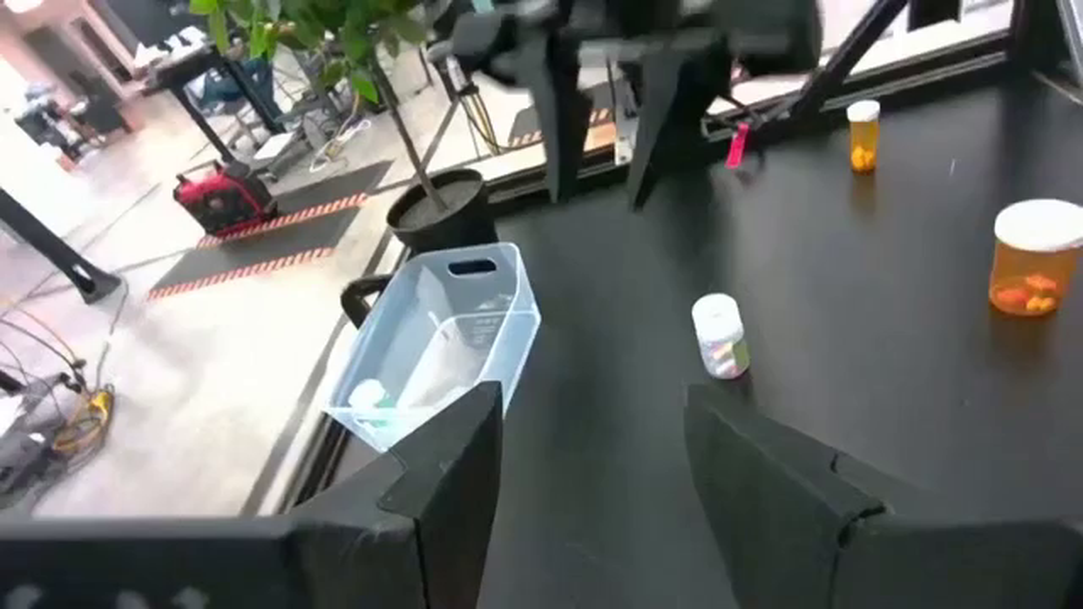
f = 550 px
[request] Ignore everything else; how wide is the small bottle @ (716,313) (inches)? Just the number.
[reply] 1.3
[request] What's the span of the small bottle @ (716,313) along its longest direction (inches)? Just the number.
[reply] 2.6
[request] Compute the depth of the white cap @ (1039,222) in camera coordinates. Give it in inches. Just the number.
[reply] 13.6
